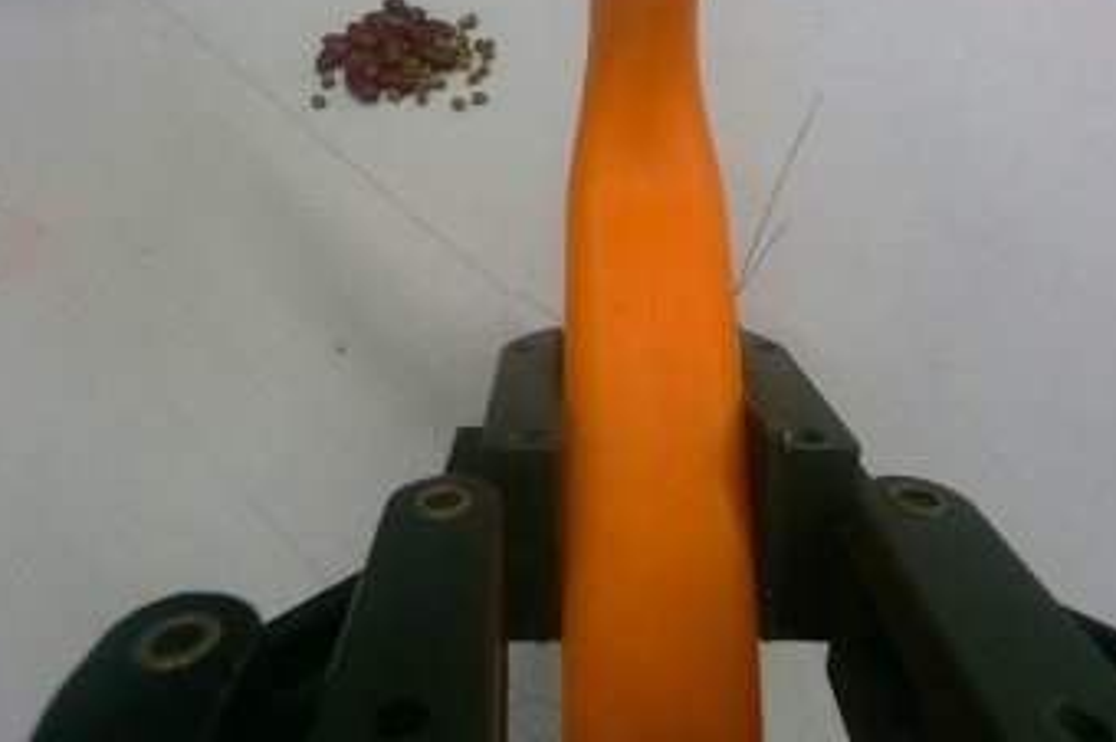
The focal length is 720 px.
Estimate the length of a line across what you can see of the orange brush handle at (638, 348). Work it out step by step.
Physical size: about 2.1 cm
Edge pixels: (569, 351), (737, 345)
Size in pixels = sqrt((737 - 569)^2 + (351 - 345)^2) = 168 px
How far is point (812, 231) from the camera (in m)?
0.23
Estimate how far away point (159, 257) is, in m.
0.22
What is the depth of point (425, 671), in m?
0.05
